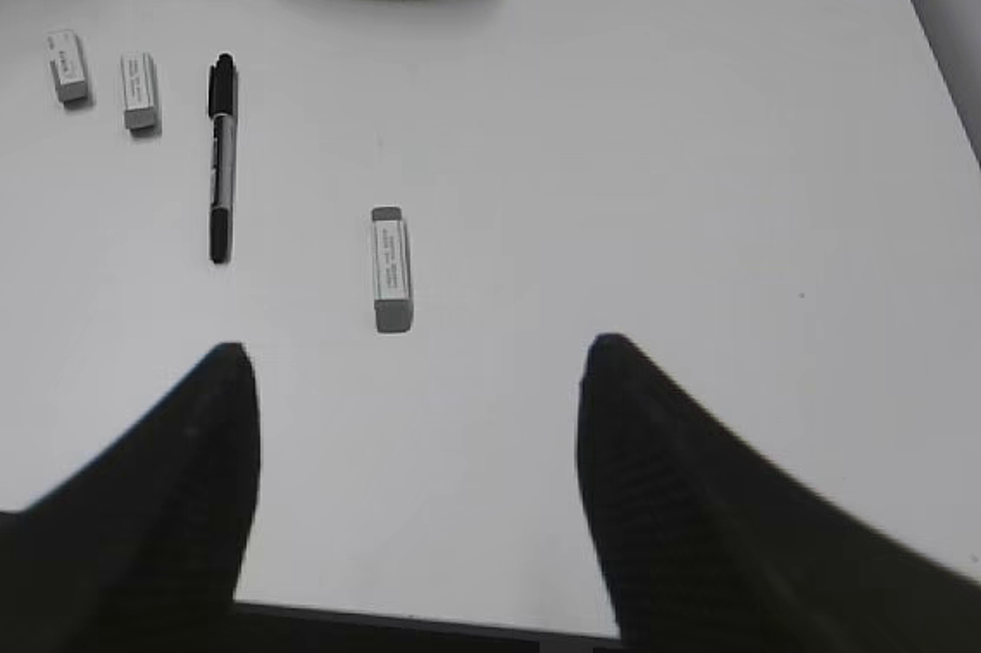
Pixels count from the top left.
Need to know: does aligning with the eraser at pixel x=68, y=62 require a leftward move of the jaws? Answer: Yes
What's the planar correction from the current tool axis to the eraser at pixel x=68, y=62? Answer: Aligning the claw with the eraser at pixel x=68, y=62 in the gripper frame takes 19.0 cm left and 3.9 cm down.
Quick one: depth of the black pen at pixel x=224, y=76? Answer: The black pen at pixel x=224, y=76 sits about 46.9 cm away.
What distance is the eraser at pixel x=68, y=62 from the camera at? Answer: It's about 46.9 cm away.
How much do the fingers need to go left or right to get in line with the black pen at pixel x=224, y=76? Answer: Roughly 10.4 cm left.
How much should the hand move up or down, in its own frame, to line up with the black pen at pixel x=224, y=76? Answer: The up/down move of the end effector in its own frame that lines it up with the black pen at pixel x=224, y=76 is 4.6 cm down.
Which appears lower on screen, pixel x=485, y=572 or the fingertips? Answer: In the image, pixel x=485, y=572 appears lower than the fingertips.
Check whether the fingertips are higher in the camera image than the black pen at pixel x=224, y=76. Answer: No.
